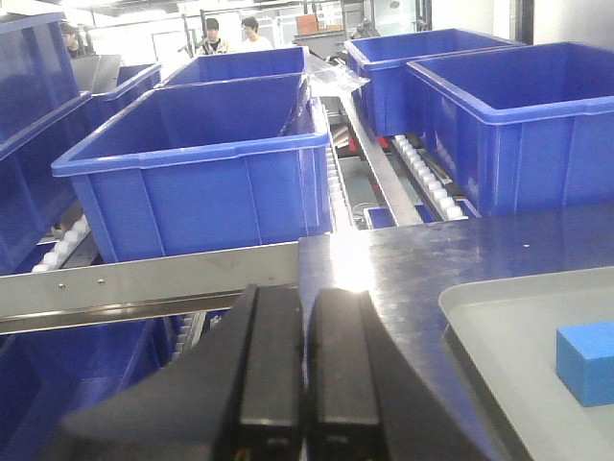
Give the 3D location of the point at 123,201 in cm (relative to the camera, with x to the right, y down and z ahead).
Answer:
(-22.4, -1.3, 61.8)

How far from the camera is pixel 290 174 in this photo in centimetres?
60.3

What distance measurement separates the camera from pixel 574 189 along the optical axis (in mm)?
619

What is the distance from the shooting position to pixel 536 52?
101.1 centimetres

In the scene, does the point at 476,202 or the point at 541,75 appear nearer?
the point at 476,202

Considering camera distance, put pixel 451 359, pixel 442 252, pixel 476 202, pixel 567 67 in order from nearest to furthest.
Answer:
pixel 451 359
pixel 442 252
pixel 476 202
pixel 567 67

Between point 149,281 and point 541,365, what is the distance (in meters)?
0.505

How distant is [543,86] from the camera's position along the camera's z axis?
103.2 centimetres

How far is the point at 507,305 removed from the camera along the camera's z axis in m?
0.410

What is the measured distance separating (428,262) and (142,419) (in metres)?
0.474

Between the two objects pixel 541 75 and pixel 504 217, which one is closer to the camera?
pixel 504 217

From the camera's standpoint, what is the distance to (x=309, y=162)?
59.3 cm

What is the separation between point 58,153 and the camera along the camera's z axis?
0.902m

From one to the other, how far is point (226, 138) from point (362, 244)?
0.605 metres

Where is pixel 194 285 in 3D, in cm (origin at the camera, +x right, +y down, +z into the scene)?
(-14.2, 10.4, 66.3)

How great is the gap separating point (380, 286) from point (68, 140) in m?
0.756

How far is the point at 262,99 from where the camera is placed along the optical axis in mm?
1042

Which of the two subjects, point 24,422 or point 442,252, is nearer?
point 442,252

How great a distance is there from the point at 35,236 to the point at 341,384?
80.7 centimetres

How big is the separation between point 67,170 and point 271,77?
0.601 m

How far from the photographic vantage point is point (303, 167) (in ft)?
1.959

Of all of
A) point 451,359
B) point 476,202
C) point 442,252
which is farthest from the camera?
point 476,202

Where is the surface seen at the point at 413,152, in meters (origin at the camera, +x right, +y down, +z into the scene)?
(0.229, -0.116, 0.936)
